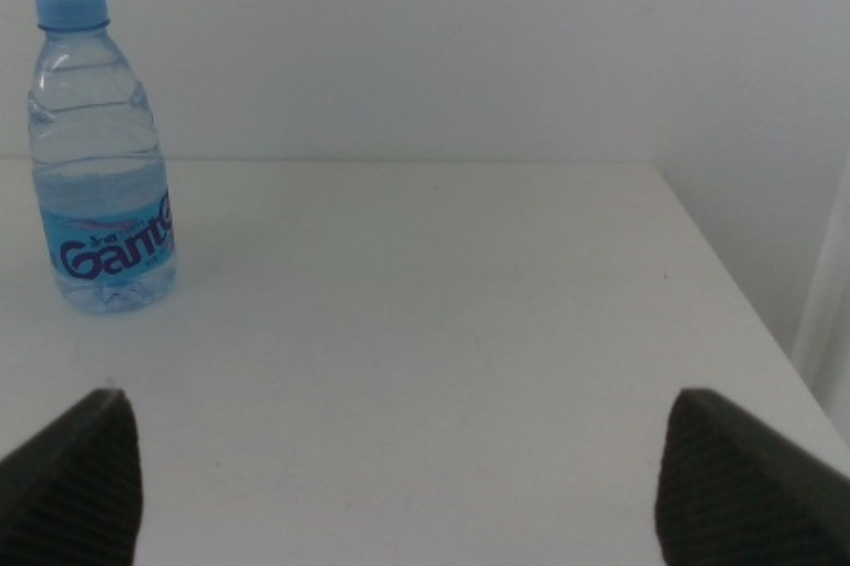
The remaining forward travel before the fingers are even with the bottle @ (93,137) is 12.0 inches.
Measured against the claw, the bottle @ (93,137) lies left.
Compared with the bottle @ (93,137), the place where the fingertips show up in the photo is lower.
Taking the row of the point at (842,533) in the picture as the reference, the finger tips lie above it.
